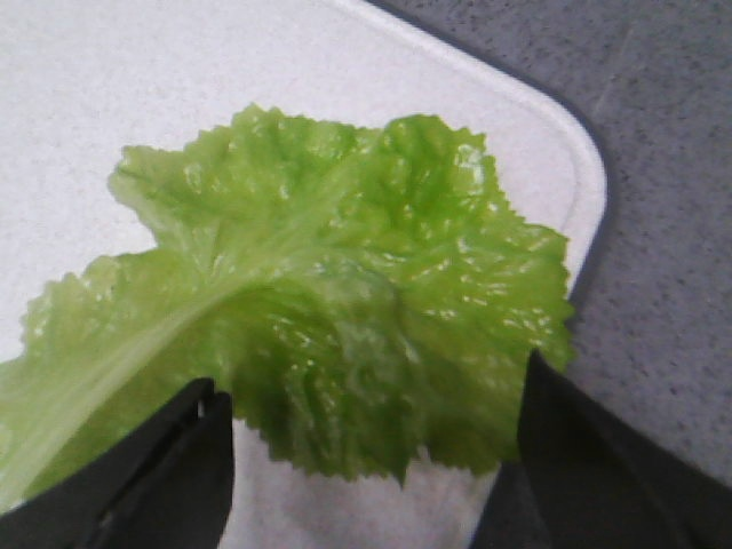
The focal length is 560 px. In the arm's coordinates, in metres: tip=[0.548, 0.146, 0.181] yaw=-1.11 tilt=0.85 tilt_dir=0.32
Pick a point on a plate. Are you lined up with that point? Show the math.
Plate: pixel (110, 74)
Spot straight below the gripper: (361, 437)
Error right in the image ≈ -0.081 m
Error up in the image ≈ 0.116 m
Image right, in the arm's axes = (cos(yaw), sin(yaw)) = (cos(-1.11), sin(-1.11)) = (0.445, -0.896)
Image up, in the arm's axes = (-sin(yaw), cos(yaw)) = (0.896, 0.445)
Move = error right * image right + error up * image up = -0.081 * (0.445, -0.896) + 0.116 * (0.896, 0.445) = (0.068, 0.124) m
New position = tip + move = (0.548, 0.146) + (0.068, 0.124) = (0.616, 0.270) m
Distance to move = sqrt(0.068^2 + 0.124^2) = 0.141 m
Lined up (within 0.02 m)? 0.141 >= 0.02, so no
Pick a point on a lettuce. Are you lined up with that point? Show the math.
Lettuce: pixel (347, 273)
Spot straight below the gripper: (361, 437)
Error right in the image ≈ -0.005 m
Error up in the image ≈ 0.037 m
Image right, in the arm's axes = (cos(yaw), sin(yaw)) = (cos(-1.11), sin(-1.11)) = (0.445, -0.896)
Image up, in the arm's axes = (-sin(yaw), cos(yaw)) = (0.896, 0.445)
Move = error right * image right + error up * image up = -0.005 * (0.445, -0.896) + 0.037 * (0.896, 0.445) = (0.031, 0.021) m
New position = tip + move = (0.548, 0.146) + (0.031, 0.021) = (0.579, 0.167) m
Distance to move = sqrt(0.031^2 + 0.021^2) = 0.037 m
Lined up (within 0.02 m)? 0.037 >= 0.02, so no
